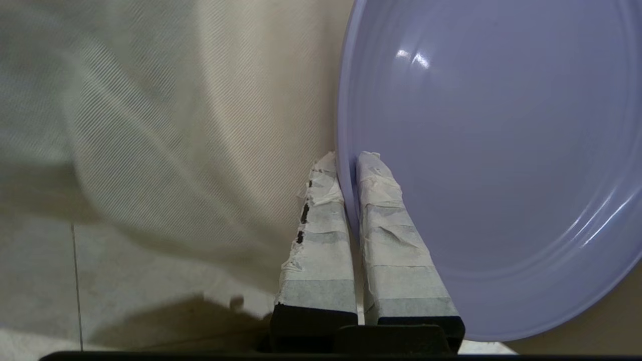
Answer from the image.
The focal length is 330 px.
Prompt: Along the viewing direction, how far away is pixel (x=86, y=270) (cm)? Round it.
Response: about 53 centimetres

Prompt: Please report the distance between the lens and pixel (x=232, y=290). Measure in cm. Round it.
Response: about 61 centimetres

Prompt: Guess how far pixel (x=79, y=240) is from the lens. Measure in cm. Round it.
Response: about 52 centimetres

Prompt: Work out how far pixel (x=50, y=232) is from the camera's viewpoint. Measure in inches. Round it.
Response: about 20 inches

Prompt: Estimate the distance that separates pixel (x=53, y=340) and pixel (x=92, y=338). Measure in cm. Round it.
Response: about 5 centimetres

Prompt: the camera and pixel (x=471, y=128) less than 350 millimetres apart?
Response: yes

